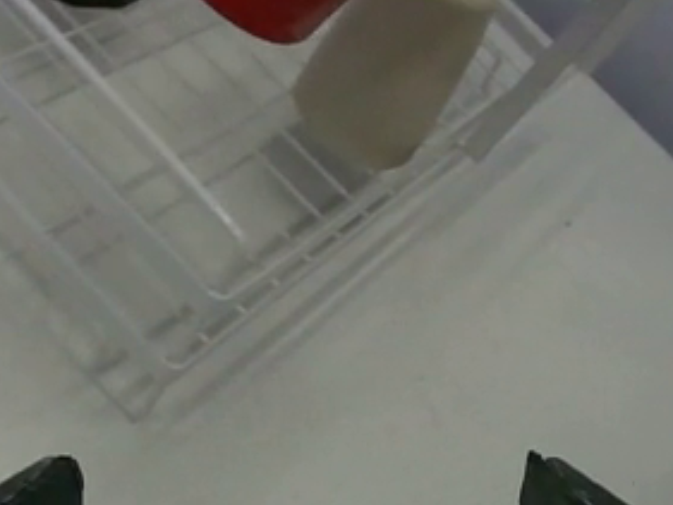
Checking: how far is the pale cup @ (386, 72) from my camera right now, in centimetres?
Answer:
The camera is 47.7 cm from the pale cup @ (386, 72).
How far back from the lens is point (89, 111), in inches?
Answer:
Roughly 20.3 in.
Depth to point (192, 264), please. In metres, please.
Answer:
Depth: 0.486 m.
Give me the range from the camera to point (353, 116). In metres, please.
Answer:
0.497 m, roughly.
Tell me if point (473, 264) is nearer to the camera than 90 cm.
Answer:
Yes
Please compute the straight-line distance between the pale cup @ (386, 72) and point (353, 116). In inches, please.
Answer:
Straight line: 1.2 in.
